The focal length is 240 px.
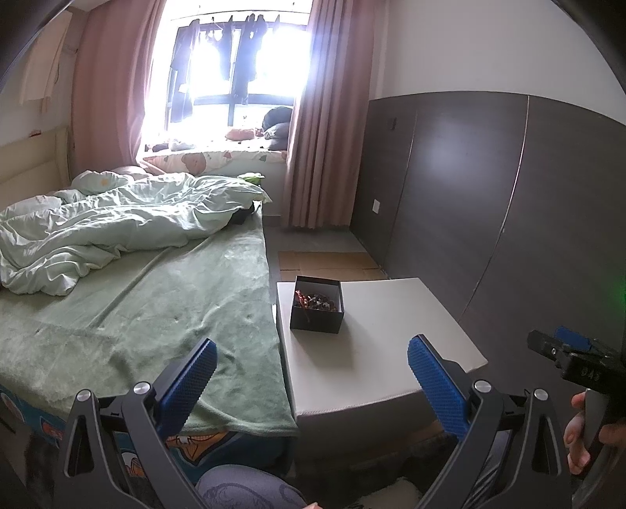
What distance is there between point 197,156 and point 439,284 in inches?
74.92

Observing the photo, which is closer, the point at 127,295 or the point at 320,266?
the point at 127,295

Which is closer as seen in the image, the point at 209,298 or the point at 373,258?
the point at 209,298

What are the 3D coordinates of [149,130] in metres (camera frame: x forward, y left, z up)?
(1.833, 1.777, 1.497)

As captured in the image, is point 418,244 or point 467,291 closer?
point 467,291

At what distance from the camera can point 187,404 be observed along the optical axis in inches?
3.03

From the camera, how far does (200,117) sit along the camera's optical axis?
2.149 metres

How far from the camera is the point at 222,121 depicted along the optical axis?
2.250 m

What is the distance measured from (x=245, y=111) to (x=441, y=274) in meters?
2.607

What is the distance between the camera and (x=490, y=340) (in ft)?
2.393

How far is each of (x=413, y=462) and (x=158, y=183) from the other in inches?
66.98

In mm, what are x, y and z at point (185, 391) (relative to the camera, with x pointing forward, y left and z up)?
(77, 51, -49)

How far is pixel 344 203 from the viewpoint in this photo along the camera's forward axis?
197.6 centimetres

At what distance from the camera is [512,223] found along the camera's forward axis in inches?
24.83

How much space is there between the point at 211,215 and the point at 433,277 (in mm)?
1052

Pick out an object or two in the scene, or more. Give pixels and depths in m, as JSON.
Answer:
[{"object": "rumpled quilt", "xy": [117, 219], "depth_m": 0.631}, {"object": "bed", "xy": [157, 298], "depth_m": 0.498}, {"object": "small black open box", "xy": [317, 309], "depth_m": 0.464}, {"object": "dark panelled wall", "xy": [489, 196], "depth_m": 0.727}, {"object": "low white table", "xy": [387, 345], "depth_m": 0.477}]

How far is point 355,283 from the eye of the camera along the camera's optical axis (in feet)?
2.181

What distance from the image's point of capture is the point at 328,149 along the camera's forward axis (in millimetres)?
1674
